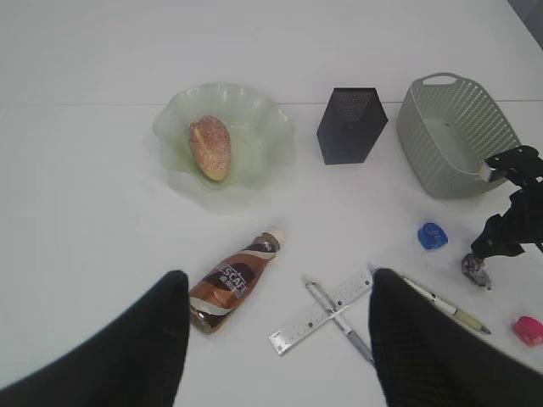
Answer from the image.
> Determine the left-right offset of the bottle from the fingertips.
[1] right: 70 mm [2] left: 70 mm
[2]
